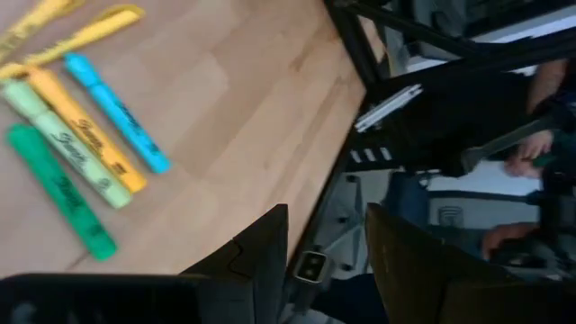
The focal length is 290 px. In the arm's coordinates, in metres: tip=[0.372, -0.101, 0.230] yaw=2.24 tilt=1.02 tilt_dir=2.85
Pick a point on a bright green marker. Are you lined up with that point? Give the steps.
Bright green marker: pixel (27, 142)
Where the gripper would land if it went straight down: (96, 214)
Offset right in the image ≈ -0.048 m
Offset up in the image ≈ 0.052 m
Image right, in the arm's axes = (cos(yaw), sin(yaw)) = (cos(2.24), sin(2.24)) = (-0.620, 0.784)
Image up, in the arm's axes = (-sin(yaw), cos(yaw)) = (-0.784, -0.620)
Move = offset right × image right + offset up × image up = -0.048 × (-0.620, 0.784) + 0.052 × (-0.784, -0.620) = (-0.011, -0.070) m
Goal = tip + move = (0.372, -0.101) + (-0.011, -0.070) = (0.361, -0.171) m
Length of the move = √((-0.011)² + (-0.070)²) = 0.071 m
Lined up (within 0.02 m)? 0.071 ≥ 0.02, so no
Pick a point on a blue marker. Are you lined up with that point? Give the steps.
Blue marker: pixel (76, 62)
Where the gripper would land if it went straight down: (96, 214)
Offset right in the image ≈ -0.026 m
Offset up in the image ≈ 0.124 m
Image right, in the arm's axes = (cos(yaw), sin(yaw)) = (cos(2.24), sin(2.24)) = (-0.620, 0.784)
Image up, in the arm's axes = (-sin(yaw), cos(yaw)) = (-0.784, -0.620)
Move = offset right × image right + offset up × image up = -0.026 × (-0.620, 0.784) + 0.124 × (-0.784, -0.620) = (-0.081, -0.097) m
Goal = tip + move = (0.372, -0.101) + (-0.081, -0.097) = (0.291, -0.198) m
Length of the move = √((-0.081)² + (-0.097)²) = 0.126 m
Lined up (within 0.02 m)? 0.126 ≥ 0.02, so no
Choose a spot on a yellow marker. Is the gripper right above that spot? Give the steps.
Yellow marker: pixel (42, 80)
Where the gripper would land if it went straight down: (96, 214)
Offset right in the image ≈ -0.045 m
Offset up in the image ≈ 0.101 m
Image right, in the arm's axes = (cos(yaw), sin(yaw)) = (cos(2.24), sin(2.24)) = (-0.620, 0.784)
Image up, in the arm's axes = (-sin(yaw), cos(yaw)) = (-0.784, -0.620)
Move = offset right × image right + offset up × image up = -0.045 × (-0.620, 0.784) + 0.101 × (-0.784, -0.620) = (-0.051, -0.098) m
Goal = tip + move = (0.372, -0.101) + (-0.051, -0.098) = (0.321, -0.199) m
Length of the move = √((-0.051)² + (-0.098)²) = 0.110 m
Lined up (within 0.02 m)? 0.110 ≥ 0.02, so no
